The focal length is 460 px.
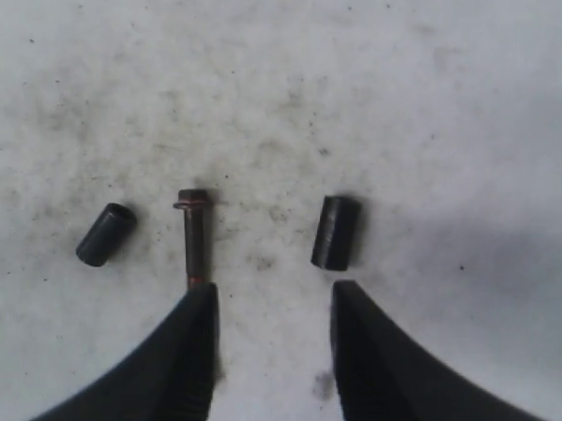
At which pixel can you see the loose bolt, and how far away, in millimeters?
[194, 240], 241 millimeters

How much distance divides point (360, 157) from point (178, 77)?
111 mm

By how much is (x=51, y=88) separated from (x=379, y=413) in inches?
10.96

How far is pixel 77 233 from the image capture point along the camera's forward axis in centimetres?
27.8

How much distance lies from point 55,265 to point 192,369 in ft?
0.758

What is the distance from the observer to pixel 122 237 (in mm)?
260

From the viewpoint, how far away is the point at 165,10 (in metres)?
0.254

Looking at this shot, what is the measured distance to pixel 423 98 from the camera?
21.1cm

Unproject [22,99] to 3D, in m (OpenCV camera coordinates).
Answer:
(-0.164, -0.070, 0.288)

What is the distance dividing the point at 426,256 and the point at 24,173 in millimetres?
244

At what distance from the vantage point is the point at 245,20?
0.239m

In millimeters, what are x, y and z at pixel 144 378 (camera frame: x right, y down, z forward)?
(-22, 27, 75)

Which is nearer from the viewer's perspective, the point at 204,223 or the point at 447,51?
the point at 447,51

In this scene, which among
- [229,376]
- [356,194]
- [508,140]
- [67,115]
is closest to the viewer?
[508,140]

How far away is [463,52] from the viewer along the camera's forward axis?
0.672ft

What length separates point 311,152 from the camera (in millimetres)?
229

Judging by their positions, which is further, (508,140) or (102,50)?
(102,50)

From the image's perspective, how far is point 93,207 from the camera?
27.4cm
